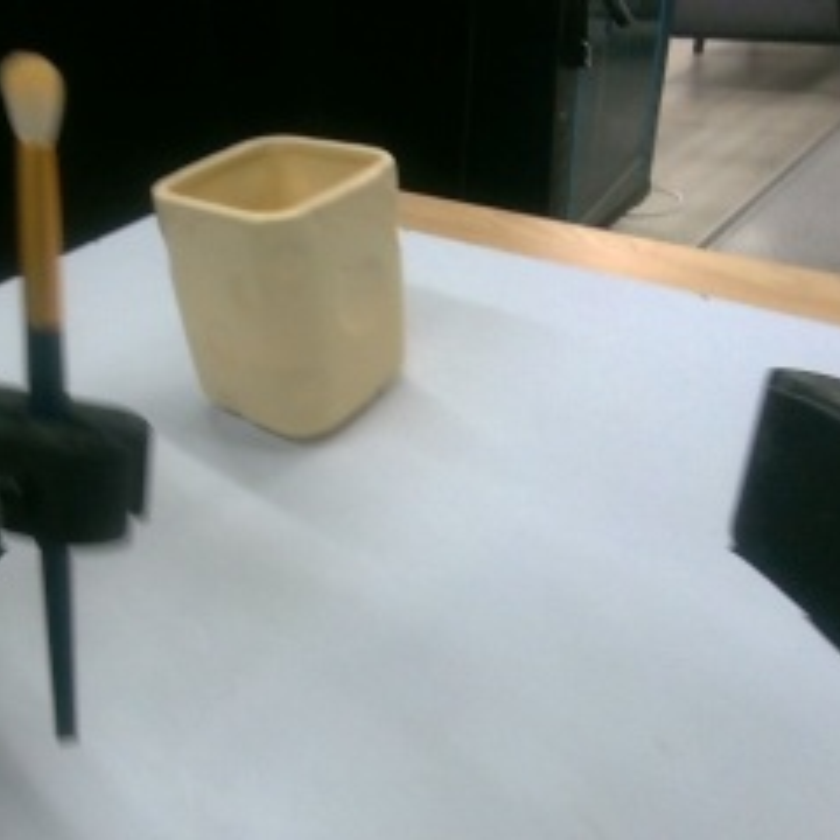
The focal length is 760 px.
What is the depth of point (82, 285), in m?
0.520
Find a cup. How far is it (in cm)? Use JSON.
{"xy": [257, 306], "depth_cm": 30.4}
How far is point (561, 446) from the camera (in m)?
0.327
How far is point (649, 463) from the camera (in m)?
0.313
